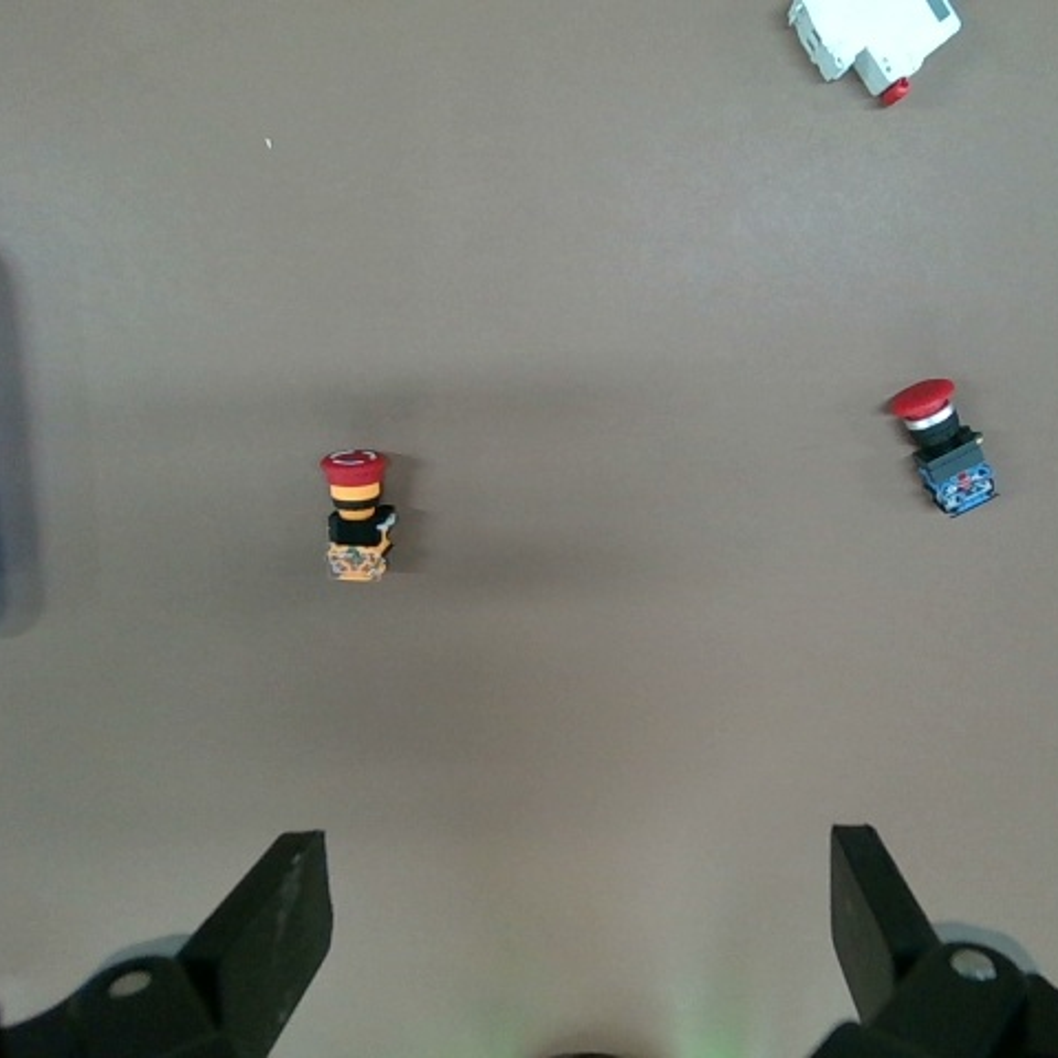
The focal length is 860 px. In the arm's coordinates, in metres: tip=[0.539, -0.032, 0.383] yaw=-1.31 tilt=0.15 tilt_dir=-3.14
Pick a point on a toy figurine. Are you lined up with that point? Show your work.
Toy figurine: pixel (358, 527)
Spot straight below the gripper: (634, 468)
Error right in the image ≈ -0.169 m
Error up in the image ≈ -0.031 m
Image right, in the arm's axes = (cos(yaw), sin(yaw)) = (cos(-1.31), sin(-1.31)) = (0.258, -0.966)
Image up, in the arm's axes = (-sin(yaw), cos(yaw)) = (0.966, 0.258)
Move = error right × image right + error up × image up = -0.169 × (0.258, -0.966) + (-0.031) × (0.966, 0.258) = (-0.074, 0.155) m
New position = tip + move = (0.539, -0.032) + (-0.074, 0.155) = (0.465, 0.123) m
Distance to move = √((-0.074)² + 0.155²) = 0.172 m
Lined up (within 0.02 m)? 0.172 ≥ 0.02, so no
